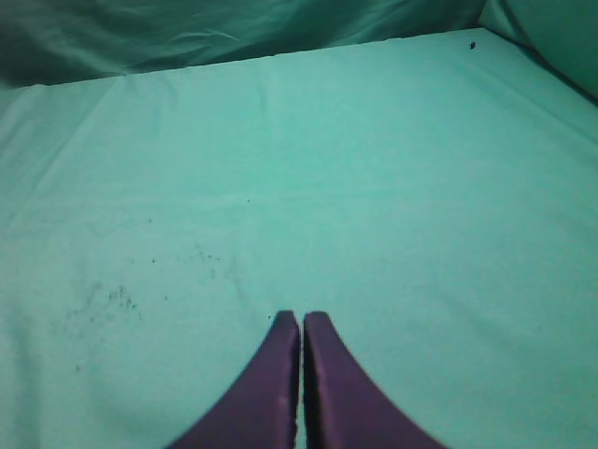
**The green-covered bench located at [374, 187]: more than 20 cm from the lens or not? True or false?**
true

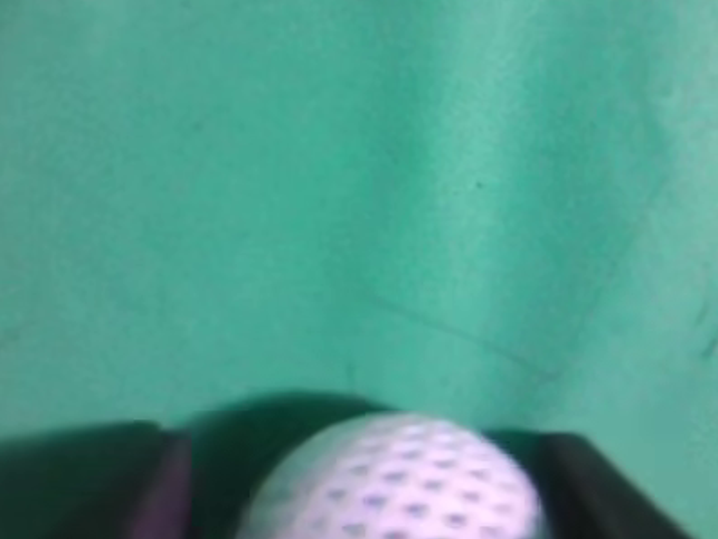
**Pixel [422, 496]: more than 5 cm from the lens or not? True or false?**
true

